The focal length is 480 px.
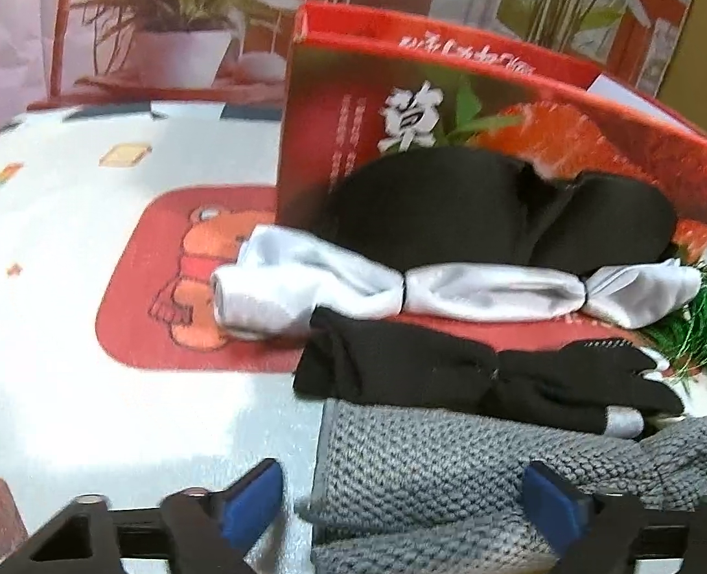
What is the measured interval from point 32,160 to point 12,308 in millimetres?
223

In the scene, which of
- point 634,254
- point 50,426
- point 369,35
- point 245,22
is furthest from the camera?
point 245,22

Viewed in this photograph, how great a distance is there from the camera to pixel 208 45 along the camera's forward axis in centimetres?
59.4

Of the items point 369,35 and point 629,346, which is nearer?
point 629,346

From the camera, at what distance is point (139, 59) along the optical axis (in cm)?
59.0

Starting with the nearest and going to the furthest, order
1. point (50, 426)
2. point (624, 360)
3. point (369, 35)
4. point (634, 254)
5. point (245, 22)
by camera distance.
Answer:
point (50, 426) → point (624, 360) → point (634, 254) → point (369, 35) → point (245, 22)

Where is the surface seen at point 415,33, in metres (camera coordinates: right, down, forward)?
(0.050, -0.235, 0.398)

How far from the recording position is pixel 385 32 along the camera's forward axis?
1.298ft

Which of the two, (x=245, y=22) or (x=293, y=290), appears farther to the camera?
(x=245, y=22)

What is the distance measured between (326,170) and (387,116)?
41 millimetres

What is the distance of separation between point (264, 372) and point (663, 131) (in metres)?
0.26

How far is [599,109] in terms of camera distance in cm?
22.5

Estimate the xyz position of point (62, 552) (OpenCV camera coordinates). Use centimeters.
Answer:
(-5.9, 4.8, 7.1)

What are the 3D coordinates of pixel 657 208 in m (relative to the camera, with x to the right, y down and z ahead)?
(0.186, -0.055, 0.256)

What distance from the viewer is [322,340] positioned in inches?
7.90

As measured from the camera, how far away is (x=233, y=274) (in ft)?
0.67

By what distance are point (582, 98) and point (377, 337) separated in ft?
0.54

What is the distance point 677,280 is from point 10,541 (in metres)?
0.37

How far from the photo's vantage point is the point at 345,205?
0.766 ft

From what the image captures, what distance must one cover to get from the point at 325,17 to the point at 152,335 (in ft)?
1.04

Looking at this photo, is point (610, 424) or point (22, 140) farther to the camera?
point (22, 140)

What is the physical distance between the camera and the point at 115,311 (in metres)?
0.23

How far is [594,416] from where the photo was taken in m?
0.18
